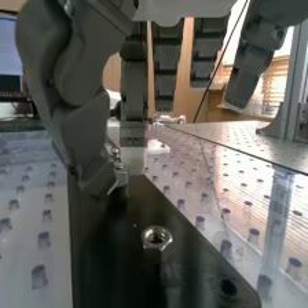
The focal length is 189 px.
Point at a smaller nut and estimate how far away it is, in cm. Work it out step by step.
Location: (156, 238)
Edge pixels: (142, 238), (172, 238)
Size in the image = 172 - 142 = 30 px
Real size ≈ 1.3 cm
Depth = focal length × real size / size in the image = 189 × 1.3 / 30 = 8.2 cm
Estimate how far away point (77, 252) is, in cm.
9.3
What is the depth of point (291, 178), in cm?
20.7
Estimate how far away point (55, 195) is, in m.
0.158
